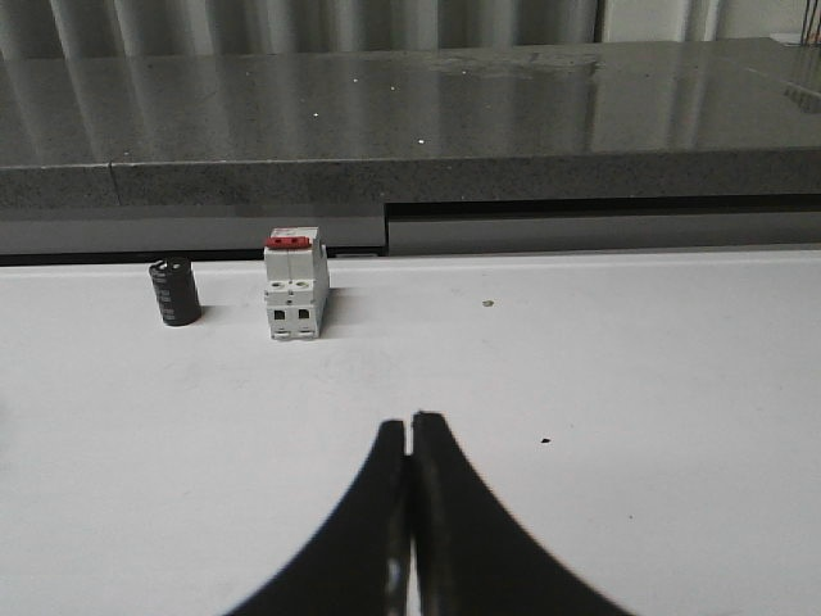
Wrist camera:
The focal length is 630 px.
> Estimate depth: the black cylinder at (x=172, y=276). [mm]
About 474 millimetres
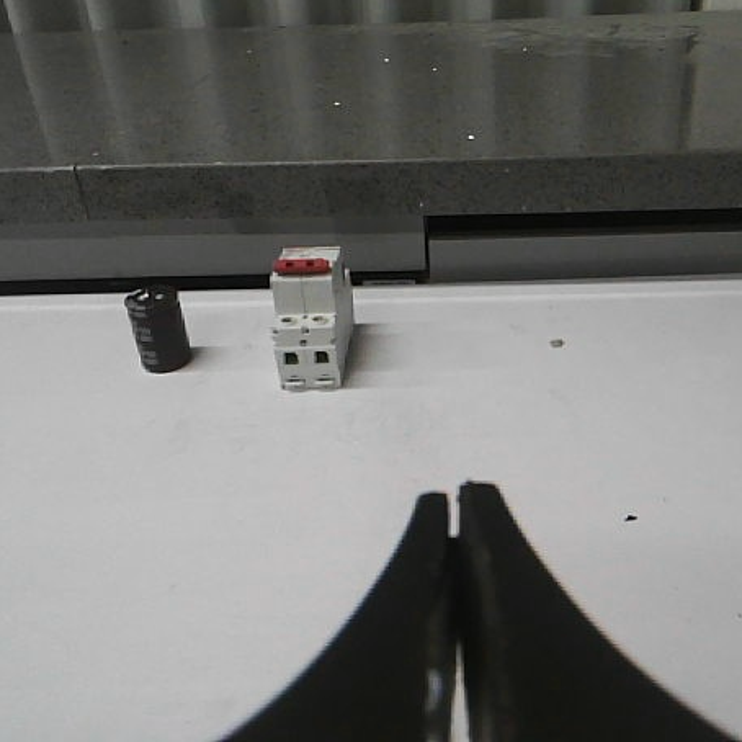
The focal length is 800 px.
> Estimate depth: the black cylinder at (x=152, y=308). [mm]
About 474 millimetres
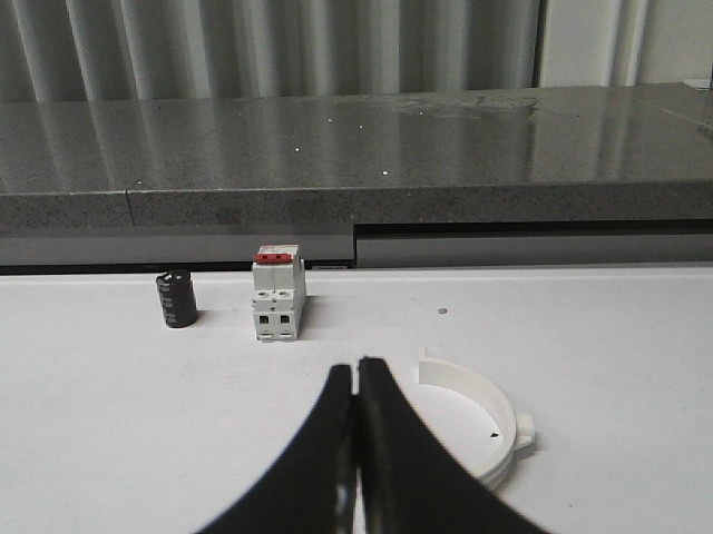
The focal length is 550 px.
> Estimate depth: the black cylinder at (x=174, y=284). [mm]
About 488 millimetres
